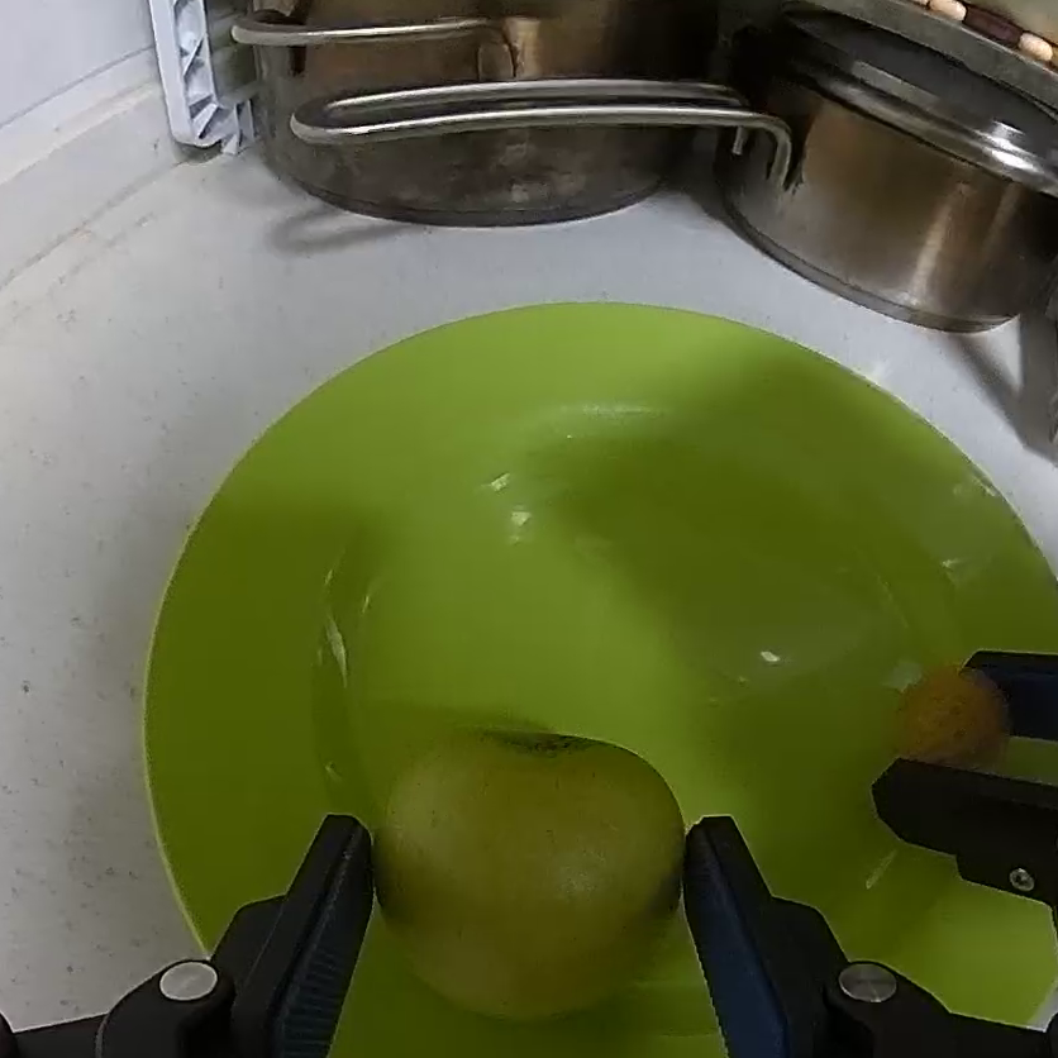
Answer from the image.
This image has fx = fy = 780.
**Is the green apple less than 9 cm wide?**
yes

**Along the camera's depth axis, is the green apple farther or closer than the lime-green plate located at (666, 534)?**
closer

**Picture-wise, does getting the lime-green plate located at (666, 534) to the green apple require moving it down or up?**
down

